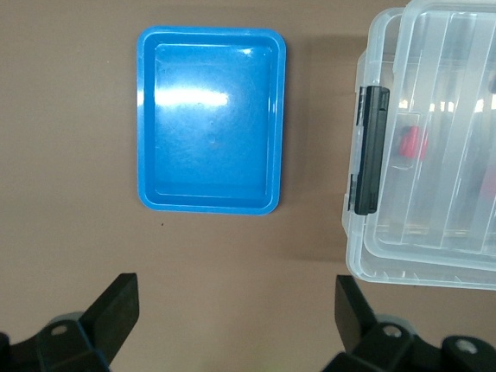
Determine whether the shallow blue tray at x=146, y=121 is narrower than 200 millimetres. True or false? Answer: False
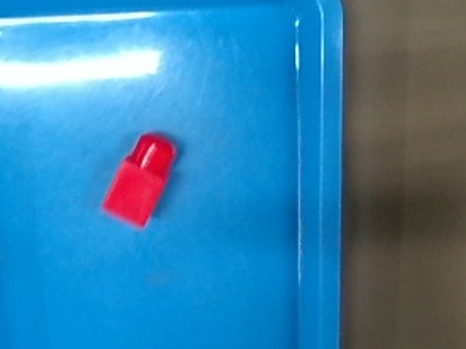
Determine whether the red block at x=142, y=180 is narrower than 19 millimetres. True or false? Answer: False
